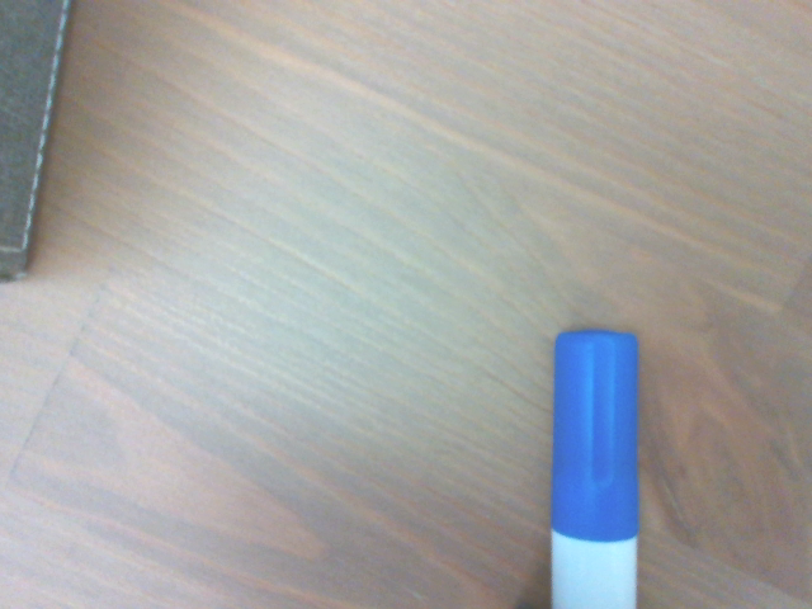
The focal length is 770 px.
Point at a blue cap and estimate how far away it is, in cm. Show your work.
Position in the image: (596, 497)
Edge pixels: (595, 330), (595, 539)
Span in pixels = 539 − 330 = 209 px
Actual span ≈ 3.7 cm
Distance from the camera = focal length × actual span ÷ span in pixels = 770 × 3.7 ÷ 209 = 13.6 cm
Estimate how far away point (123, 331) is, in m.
0.15
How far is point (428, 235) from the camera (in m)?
0.15
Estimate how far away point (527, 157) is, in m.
0.15
